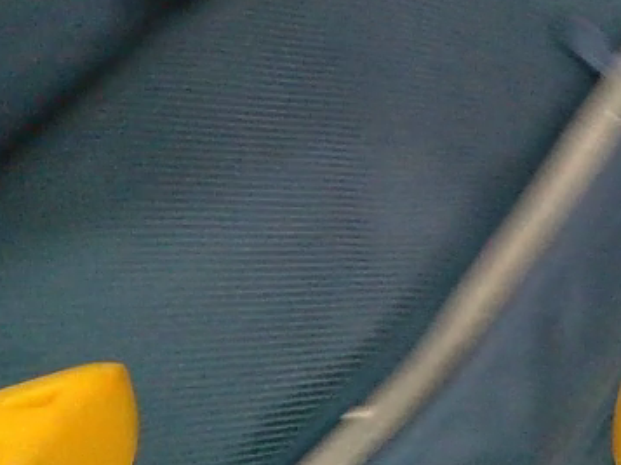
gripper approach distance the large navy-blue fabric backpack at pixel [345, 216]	10cm
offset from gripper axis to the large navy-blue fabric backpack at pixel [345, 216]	1cm to the left, 3cm down
